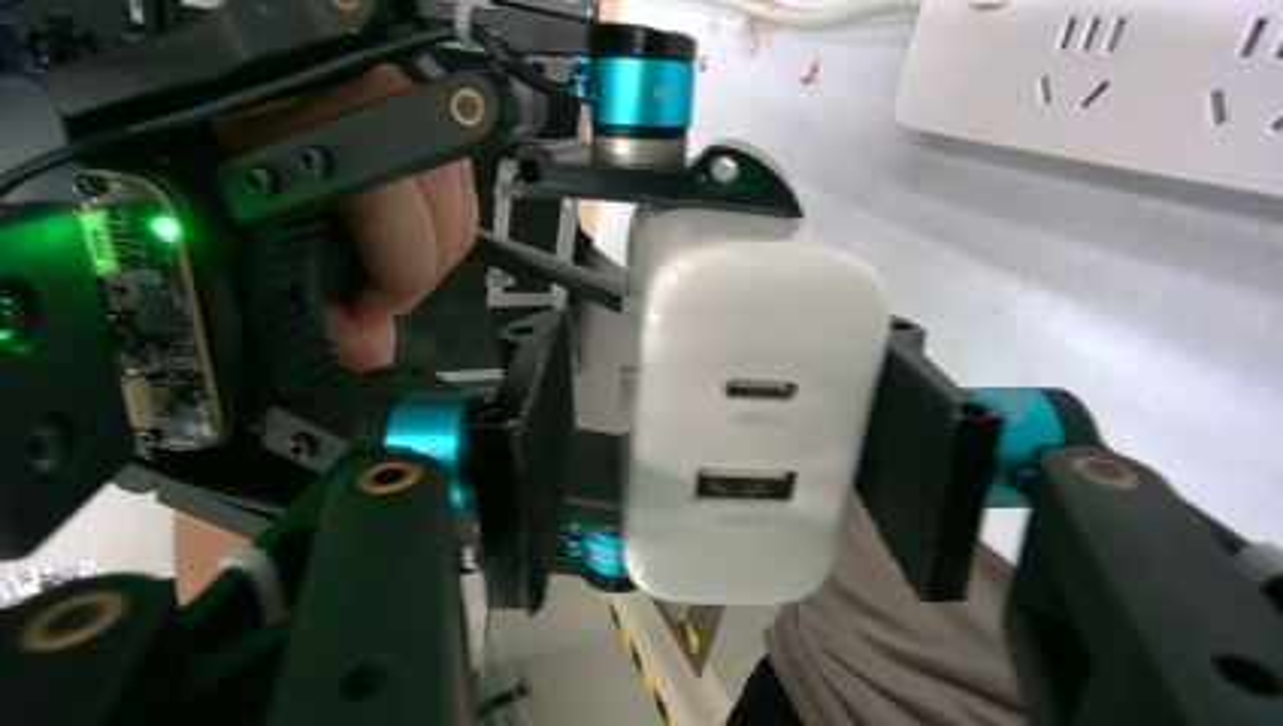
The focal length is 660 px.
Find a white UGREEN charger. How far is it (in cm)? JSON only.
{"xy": [761, 310], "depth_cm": 9.7}
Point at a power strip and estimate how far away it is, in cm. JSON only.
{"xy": [1133, 83], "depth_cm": 16.1}
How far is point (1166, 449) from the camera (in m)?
0.183
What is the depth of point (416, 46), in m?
0.101
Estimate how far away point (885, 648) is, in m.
0.426
